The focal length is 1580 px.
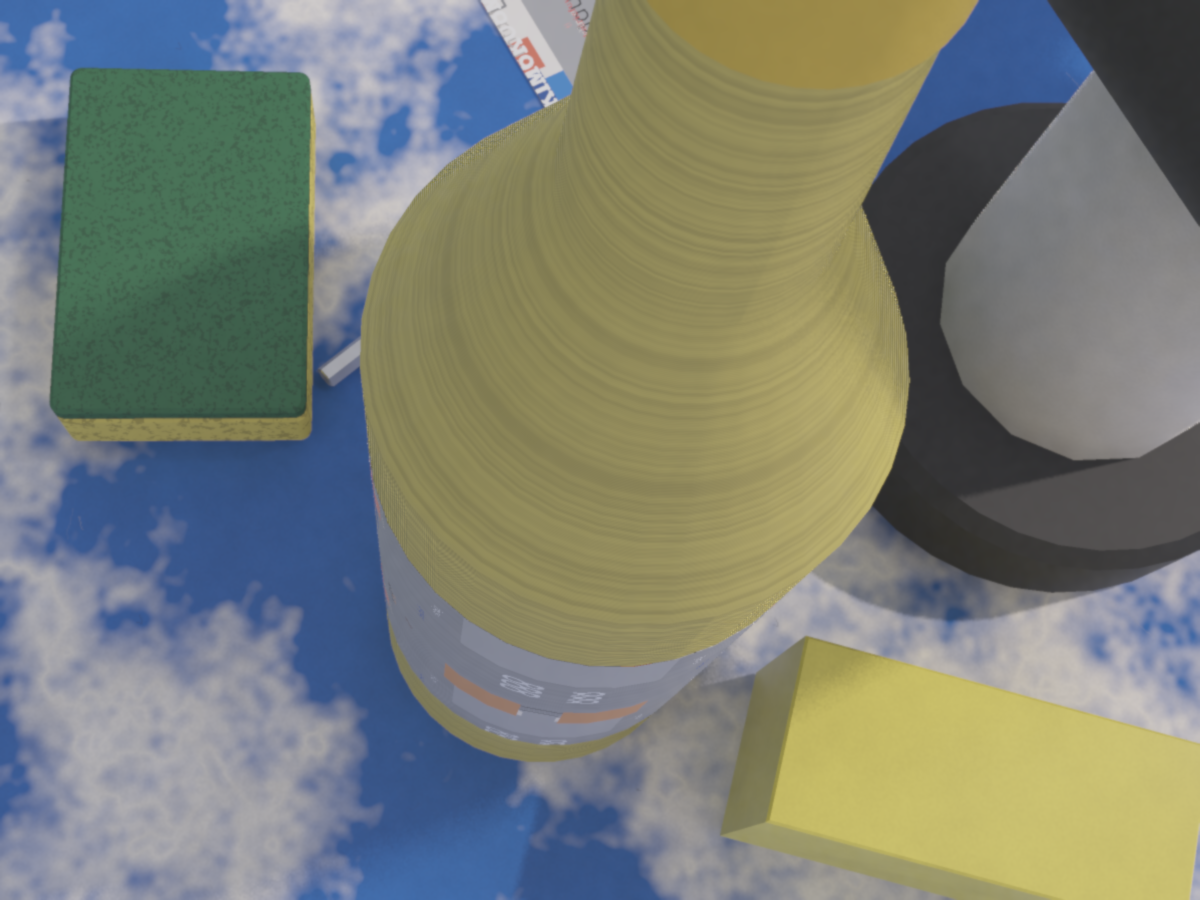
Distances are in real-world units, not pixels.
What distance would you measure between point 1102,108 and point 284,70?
0.739 feet

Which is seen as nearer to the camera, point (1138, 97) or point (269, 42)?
point (1138, 97)

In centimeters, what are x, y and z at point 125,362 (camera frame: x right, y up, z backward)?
(-11.2, 2.1, -37.5)

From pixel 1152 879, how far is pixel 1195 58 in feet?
0.587

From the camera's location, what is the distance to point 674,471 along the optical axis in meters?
0.182

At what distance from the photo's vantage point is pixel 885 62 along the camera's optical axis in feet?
0.385

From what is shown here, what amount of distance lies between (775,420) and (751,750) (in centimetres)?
20.6

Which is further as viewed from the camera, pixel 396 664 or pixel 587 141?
pixel 396 664

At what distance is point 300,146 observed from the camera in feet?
1.297

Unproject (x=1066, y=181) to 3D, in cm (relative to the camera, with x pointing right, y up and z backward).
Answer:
(9.3, 5.3, -31.4)

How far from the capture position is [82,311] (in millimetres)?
377

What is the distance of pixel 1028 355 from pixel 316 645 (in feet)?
0.596

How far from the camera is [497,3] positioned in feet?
1.446

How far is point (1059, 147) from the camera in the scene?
0.321 meters

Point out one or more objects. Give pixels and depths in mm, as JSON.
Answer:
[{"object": "sponge", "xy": [186, 256], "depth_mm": 384}]

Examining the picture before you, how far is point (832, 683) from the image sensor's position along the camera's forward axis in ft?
1.118

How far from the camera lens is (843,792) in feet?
1.096

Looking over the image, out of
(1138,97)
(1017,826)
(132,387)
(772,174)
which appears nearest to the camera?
(772,174)
